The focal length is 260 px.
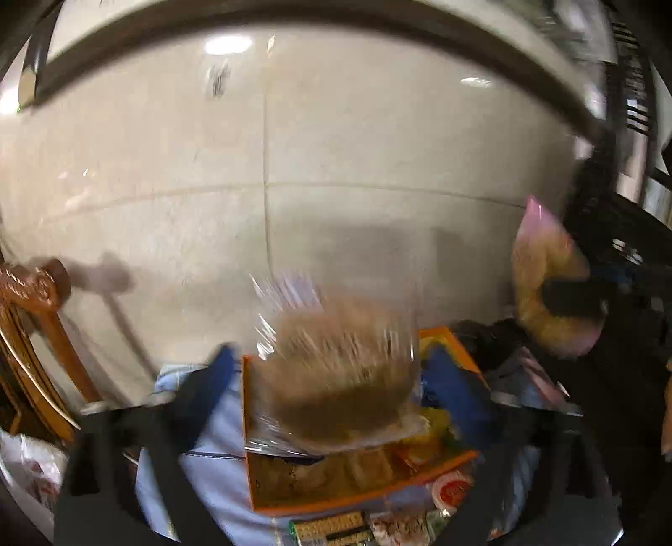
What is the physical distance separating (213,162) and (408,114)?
0.238 metres

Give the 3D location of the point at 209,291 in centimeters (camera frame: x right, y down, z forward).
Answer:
(-18.2, 2.2, 34.9)

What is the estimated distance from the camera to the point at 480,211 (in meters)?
0.350

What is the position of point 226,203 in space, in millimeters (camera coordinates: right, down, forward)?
(-131, -89, 287)

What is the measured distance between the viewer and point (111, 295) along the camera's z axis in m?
0.318

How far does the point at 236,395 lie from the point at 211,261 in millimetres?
232

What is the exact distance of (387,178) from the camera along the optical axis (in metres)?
0.303

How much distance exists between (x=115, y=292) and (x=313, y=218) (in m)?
0.352

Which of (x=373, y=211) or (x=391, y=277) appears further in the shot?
(x=391, y=277)

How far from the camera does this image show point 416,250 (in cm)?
37.0

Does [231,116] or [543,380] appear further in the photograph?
[543,380]

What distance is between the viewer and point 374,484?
0.845ft

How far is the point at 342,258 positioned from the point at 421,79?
264 mm

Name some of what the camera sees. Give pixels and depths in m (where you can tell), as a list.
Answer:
- light blue cloth (210, 462): 0.279 m
- orange box (361, 497)
- wooden chair (64, 342)

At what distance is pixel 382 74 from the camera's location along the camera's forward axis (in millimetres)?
228

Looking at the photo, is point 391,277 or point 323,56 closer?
point 323,56

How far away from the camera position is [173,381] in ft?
1.266

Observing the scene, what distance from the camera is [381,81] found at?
23.3 cm
